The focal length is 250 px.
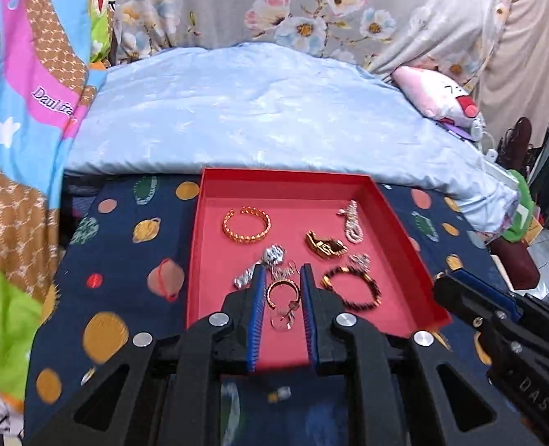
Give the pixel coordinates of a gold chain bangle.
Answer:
(246, 224)

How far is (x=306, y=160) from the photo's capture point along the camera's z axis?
0.388m

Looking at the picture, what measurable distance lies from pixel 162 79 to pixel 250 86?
25.9 cm

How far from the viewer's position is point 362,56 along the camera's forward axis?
0.923m

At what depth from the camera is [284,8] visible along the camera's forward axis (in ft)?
2.434

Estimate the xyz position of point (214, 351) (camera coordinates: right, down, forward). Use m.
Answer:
(-0.019, 0.041, 0.072)

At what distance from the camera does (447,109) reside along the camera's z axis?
0.750m

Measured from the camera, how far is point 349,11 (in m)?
0.741

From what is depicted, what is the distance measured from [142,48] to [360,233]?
1.122m

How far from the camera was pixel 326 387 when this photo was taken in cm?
19.4

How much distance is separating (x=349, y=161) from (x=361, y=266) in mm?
197

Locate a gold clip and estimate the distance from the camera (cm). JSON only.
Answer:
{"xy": [325, 244], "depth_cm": 30.1}

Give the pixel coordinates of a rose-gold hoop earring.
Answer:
(282, 295)

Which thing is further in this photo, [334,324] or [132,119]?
[132,119]

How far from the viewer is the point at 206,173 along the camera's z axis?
31.7cm

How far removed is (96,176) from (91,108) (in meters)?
0.240

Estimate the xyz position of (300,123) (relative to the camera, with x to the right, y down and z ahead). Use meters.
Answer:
(0.052, -0.203, 0.488)

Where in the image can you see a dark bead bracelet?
(351, 288)

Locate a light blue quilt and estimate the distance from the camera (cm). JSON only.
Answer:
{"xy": [262, 122], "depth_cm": 46.0}

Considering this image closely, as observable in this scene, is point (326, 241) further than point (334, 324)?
Yes

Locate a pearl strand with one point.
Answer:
(351,221)

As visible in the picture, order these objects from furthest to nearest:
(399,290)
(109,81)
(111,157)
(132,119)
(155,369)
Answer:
(109,81) → (132,119) → (111,157) → (399,290) → (155,369)

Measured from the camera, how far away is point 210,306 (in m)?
0.238
